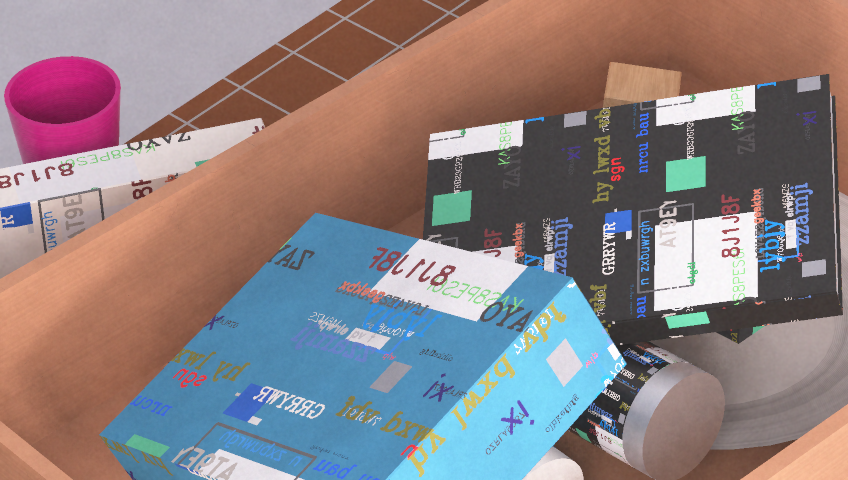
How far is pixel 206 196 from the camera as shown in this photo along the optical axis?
192.9cm

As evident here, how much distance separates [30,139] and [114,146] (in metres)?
0.054

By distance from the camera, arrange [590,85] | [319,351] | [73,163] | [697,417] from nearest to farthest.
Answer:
[319,351] < [697,417] < [73,163] < [590,85]

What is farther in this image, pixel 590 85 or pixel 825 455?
pixel 590 85

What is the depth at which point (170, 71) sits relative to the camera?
3211mm

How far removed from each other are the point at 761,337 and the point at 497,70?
0.239m

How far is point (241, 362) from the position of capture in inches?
68.31

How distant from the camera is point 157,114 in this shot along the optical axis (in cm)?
316.1

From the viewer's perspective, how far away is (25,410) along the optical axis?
190.7 centimetres

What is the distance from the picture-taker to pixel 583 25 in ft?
6.896

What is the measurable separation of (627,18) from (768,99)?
250 mm

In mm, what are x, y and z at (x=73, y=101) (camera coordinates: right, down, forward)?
(-214, -84, 2073)

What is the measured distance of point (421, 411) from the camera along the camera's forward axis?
1.621m

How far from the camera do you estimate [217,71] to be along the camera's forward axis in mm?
3209

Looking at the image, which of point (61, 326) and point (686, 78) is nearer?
point (61, 326)

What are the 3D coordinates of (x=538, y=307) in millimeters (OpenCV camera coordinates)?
(55, 33, 1638)

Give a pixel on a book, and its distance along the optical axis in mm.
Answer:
[659,206], 1867 mm

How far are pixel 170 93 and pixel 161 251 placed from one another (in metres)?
1.272
